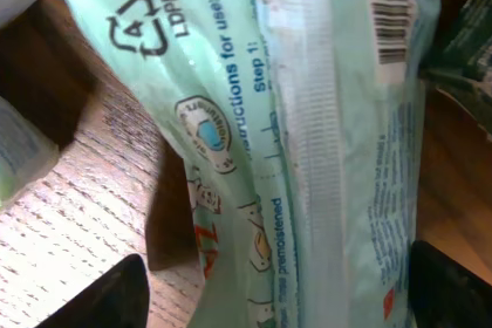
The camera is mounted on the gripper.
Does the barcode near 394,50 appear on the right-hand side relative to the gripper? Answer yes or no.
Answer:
yes
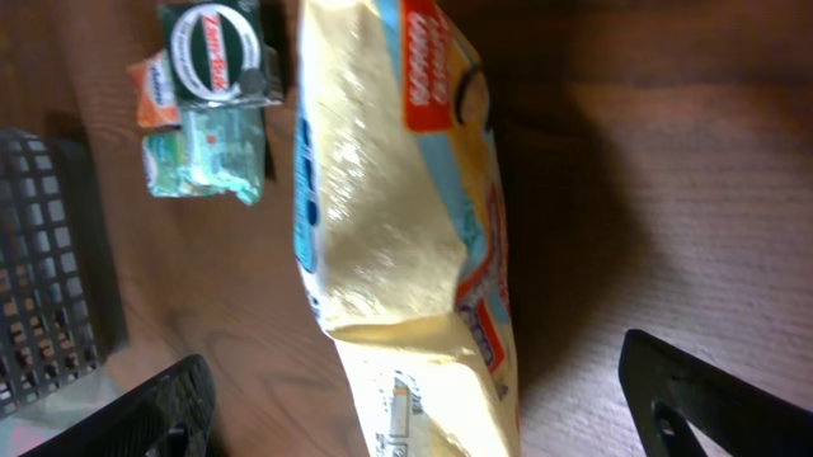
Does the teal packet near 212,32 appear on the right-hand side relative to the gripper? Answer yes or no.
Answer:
no
